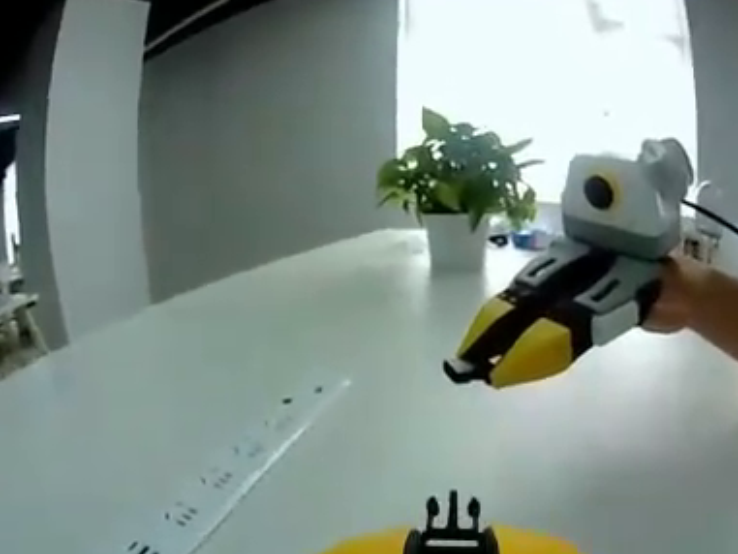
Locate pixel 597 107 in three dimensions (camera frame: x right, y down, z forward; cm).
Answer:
(121.9, -101.1, 191.6)

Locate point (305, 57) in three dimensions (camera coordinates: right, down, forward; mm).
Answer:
(-469, -1446, 2408)

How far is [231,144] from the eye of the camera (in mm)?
2684

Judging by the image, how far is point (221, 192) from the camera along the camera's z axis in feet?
9.118

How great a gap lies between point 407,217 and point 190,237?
1687mm

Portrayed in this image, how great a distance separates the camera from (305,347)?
50.5 centimetres

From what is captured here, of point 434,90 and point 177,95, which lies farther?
point 177,95

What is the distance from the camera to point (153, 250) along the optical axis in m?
3.105

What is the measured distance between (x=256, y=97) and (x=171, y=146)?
849 mm

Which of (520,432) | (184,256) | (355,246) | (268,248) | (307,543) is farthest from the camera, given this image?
(184,256)

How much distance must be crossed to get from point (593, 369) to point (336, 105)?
2.392m

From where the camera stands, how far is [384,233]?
5.636ft

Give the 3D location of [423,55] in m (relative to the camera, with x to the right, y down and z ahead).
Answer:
(0.275, -1.401, 2.295)

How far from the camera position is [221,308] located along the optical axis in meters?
0.729

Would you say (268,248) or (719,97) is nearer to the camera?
(719,97)

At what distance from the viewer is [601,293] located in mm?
210

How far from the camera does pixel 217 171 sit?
9.051 ft

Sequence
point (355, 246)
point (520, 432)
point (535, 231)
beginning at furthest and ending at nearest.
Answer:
point (355, 246), point (535, 231), point (520, 432)

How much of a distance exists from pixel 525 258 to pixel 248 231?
7.094 feet

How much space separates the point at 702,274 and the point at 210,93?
313.5cm

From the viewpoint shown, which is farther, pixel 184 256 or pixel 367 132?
pixel 184 256

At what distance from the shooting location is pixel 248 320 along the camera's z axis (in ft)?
2.091

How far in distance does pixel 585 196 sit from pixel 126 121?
265.2 cm
